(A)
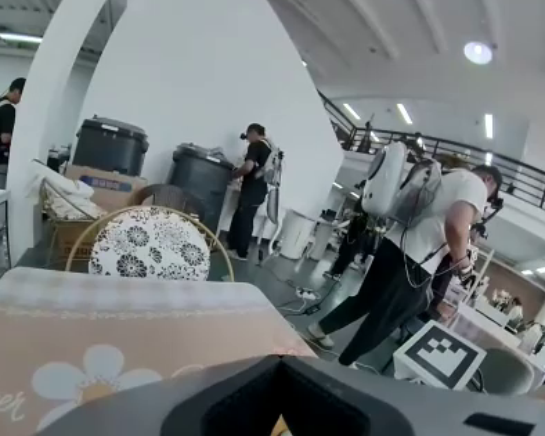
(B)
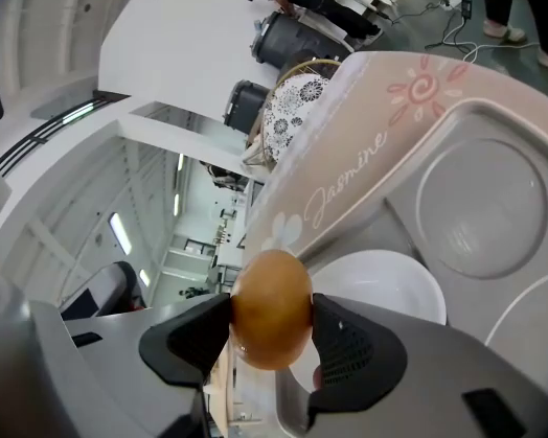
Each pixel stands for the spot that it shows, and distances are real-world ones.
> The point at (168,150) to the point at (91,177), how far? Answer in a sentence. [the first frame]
Measured in 3D, the distance from the point at (168,150) to the point at (91,177) is 1.03 m.
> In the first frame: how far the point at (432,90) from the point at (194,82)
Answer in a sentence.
Taking depth into account, the point at (432,90) and the point at (194,82) are 5.45 m apart.
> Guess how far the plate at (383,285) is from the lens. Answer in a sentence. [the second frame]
Judging by eye, the plate at (383,285) is 0.10 m from the camera.
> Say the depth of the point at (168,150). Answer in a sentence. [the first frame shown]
The camera depth at the point at (168,150) is 2.13 m.
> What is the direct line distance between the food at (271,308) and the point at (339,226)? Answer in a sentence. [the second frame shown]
Measured point to point, the food at (271,308) and the point at (339,226) are 0.11 m apart.
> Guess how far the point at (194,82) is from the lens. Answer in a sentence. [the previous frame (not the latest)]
The camera depth at the point at (194,82) is 2.07 m.
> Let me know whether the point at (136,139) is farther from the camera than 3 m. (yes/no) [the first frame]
no
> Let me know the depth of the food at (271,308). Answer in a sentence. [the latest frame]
The z-distance from the camera to the food at (271,308) is 0.08 m.
